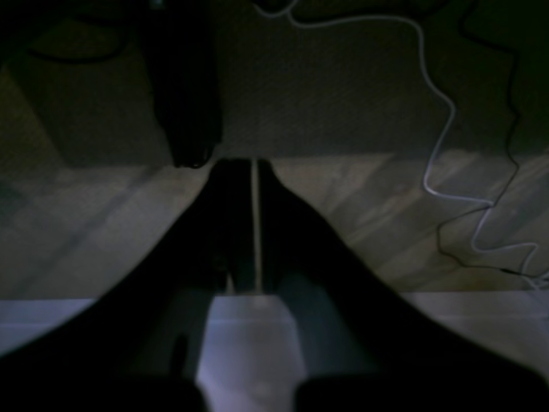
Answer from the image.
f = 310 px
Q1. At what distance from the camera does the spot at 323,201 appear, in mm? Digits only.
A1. 869

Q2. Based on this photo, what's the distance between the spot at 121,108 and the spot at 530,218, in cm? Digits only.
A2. 116.7

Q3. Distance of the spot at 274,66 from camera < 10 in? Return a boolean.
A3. false

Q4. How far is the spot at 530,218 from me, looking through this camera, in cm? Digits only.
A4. 98.9

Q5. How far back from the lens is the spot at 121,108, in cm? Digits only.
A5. 62.6

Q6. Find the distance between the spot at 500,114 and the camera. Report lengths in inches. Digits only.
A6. 28.0

